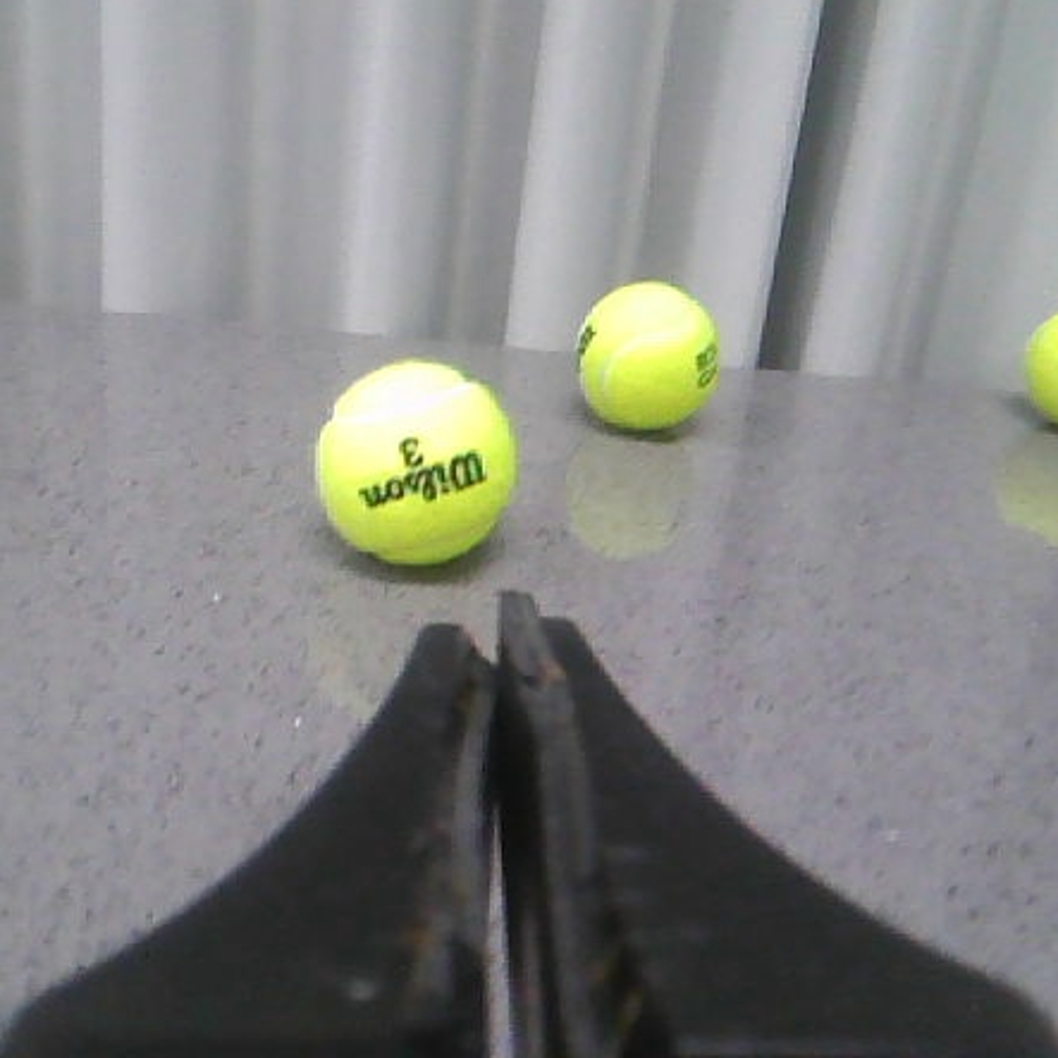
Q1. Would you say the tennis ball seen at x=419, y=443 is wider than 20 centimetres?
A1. no

